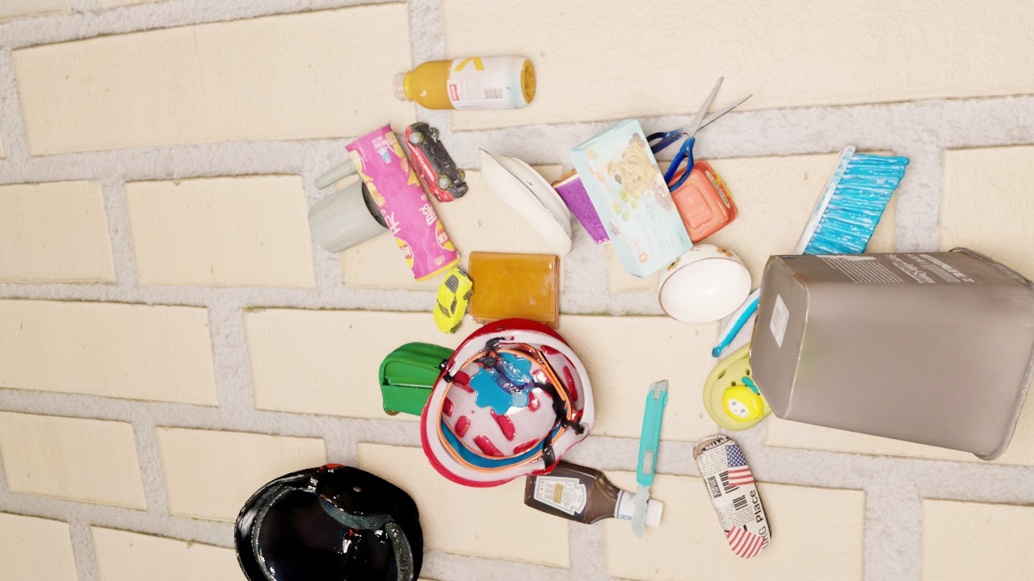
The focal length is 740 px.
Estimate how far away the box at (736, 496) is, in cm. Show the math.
Opposite edges: (710, 436), (757, 554)
Actual size across the view ≈ 16.7 cm
Size in pixels = √((757 - 710)² + (554 - 436)²) = 127 px
Depth = focal length · actual size / size in pixels = 740 · 16.7 / 127 = 97.3 cm
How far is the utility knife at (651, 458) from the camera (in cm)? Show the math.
Opposite edges: (660, 380), (635, 535)
Actual size across the view ≈ 21.5 cm
Size in pixels = √((660 - 635)² + (535 - 380)²) = 157 px
Depth = focal length · actual size / size in pixels = 740 · 21.5 / 157 = 101.3 cm
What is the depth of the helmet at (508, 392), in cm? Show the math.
Opposite edges: (422, 411), (595, 412)
Actual size across the view ≈ 23.5 cm
Size in pixels = √((595 - 422)² + (412 - 411)²) = 173 px
Depth = focal length · actual size / size in pixels = 740 · 23.5 / 173 = 100.5 cm
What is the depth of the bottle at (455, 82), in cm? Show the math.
Opposite edges: (393, 86), (535, 81)
Actual size across the view ≈ 18.9 cm
Size in pixels = √((535 - 393)² + (86 - 81)²) = 142 px
Depth = focal length · actual size / size in pixels = 740 · 18.9 / 142 = 98.5 cm
